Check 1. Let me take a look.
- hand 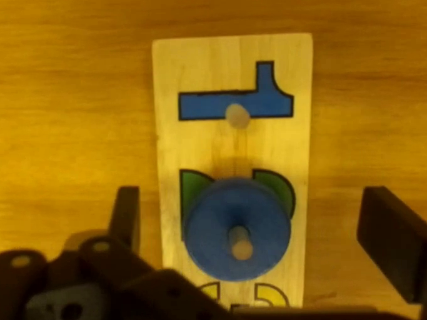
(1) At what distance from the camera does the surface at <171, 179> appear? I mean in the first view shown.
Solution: 172 mm
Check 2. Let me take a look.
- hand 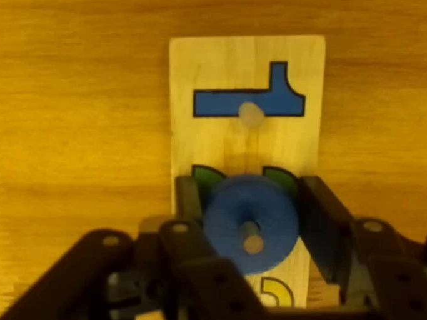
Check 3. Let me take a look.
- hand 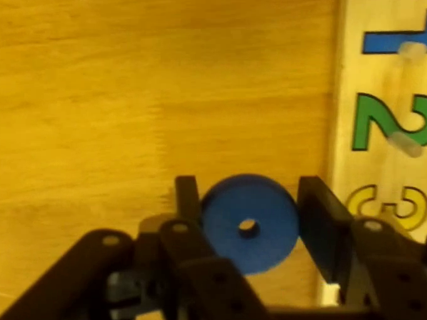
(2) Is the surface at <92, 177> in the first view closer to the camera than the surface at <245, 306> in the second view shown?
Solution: no
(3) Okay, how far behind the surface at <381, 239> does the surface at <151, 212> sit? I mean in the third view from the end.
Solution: 25 mm
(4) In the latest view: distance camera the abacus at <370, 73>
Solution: 216 mm
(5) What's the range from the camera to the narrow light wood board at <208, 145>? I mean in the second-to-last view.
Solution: 166 mm
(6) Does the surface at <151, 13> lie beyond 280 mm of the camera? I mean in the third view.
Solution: no
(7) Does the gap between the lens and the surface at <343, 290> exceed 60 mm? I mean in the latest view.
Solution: yes
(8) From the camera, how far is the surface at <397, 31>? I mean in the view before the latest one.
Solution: 171 mm
